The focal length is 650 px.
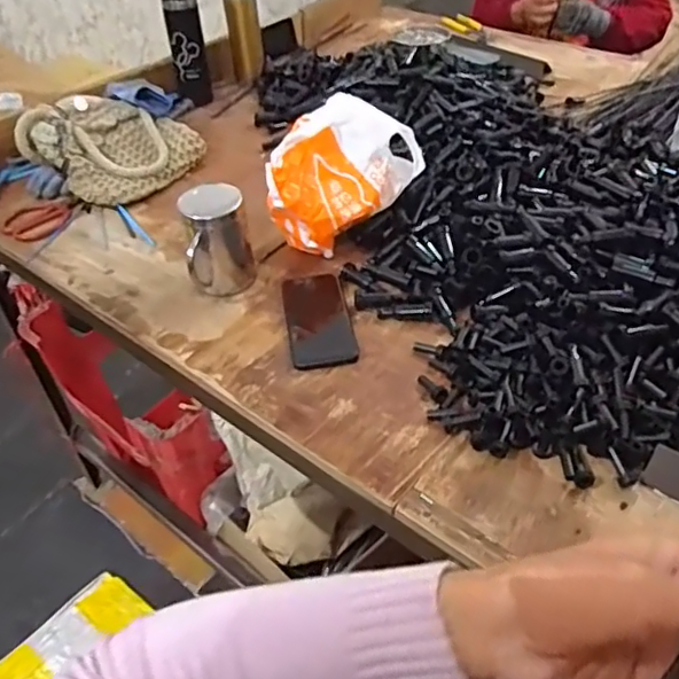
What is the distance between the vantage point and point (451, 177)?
2.974 ft

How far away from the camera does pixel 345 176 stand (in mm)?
809

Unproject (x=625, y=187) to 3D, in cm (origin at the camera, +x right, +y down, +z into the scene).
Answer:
(37.7, -20.0, 85.6)

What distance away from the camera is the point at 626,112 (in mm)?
1068

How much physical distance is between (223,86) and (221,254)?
0.63 m

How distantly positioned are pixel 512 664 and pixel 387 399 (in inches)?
16.04

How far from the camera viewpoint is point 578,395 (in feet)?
2.05

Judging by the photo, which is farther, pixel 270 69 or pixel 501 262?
pixel 270 69

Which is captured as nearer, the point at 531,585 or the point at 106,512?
the point at 531,585

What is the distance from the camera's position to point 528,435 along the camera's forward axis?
0.63 m

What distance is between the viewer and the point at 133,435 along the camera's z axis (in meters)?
1.04

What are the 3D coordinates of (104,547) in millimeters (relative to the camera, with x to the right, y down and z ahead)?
(-499, 443, 1382)

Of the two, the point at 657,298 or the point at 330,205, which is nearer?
the point at 657,298

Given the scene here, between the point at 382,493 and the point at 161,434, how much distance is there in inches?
18.91

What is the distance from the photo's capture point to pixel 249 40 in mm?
1251

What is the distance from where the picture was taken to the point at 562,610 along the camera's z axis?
28.1 cm

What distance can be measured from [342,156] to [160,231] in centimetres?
30.8

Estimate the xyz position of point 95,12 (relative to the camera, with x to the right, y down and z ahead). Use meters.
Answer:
(-0.930, -1.249, 2.479)

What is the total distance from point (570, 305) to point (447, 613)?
48.6 cm

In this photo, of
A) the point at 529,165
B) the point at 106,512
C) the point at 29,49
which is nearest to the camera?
the point at 529,165

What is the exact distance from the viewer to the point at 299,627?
13.29 inches

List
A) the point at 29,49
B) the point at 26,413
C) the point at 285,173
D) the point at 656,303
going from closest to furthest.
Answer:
the point at 656,303, the point at 285,173, the point at 26,413, the point at 29,49

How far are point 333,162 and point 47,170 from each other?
509mm
